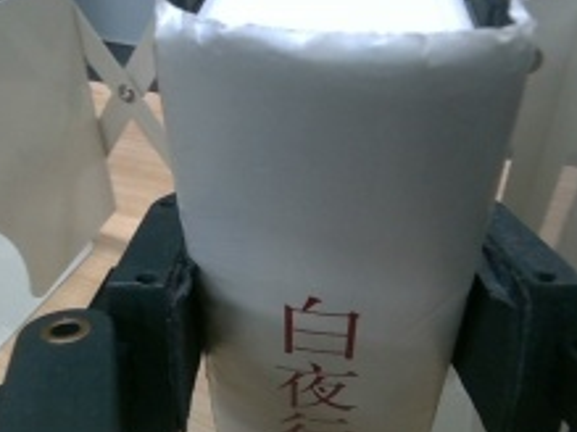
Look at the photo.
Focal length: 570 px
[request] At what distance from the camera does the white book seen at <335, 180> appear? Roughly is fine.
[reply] Approx. 0.06 meters.
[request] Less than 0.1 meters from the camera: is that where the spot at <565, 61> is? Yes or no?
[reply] No.
